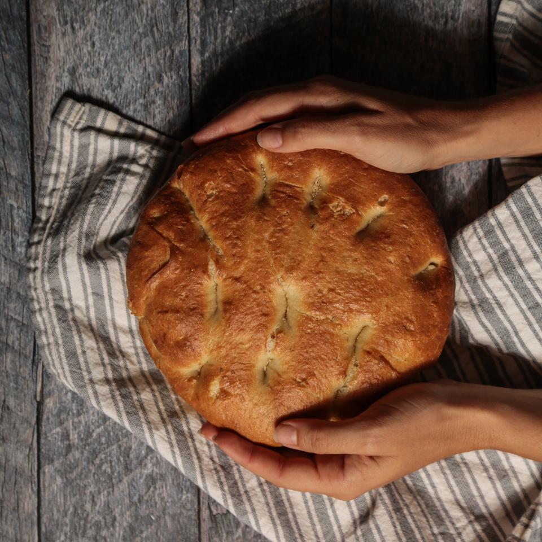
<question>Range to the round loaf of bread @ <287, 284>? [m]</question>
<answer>0.562 m from the camera.</answer>
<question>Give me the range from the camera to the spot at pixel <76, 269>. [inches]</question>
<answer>About 25.6 in from the camera.</answer>
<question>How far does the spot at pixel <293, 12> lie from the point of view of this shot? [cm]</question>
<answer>Maybe 67.7 cm.</answer>
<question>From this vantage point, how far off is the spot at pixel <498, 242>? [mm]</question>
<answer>Its depth is about 641 mm.</answer>
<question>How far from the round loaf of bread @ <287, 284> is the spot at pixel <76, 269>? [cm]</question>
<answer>It comes to 18.9 cm.</answer>
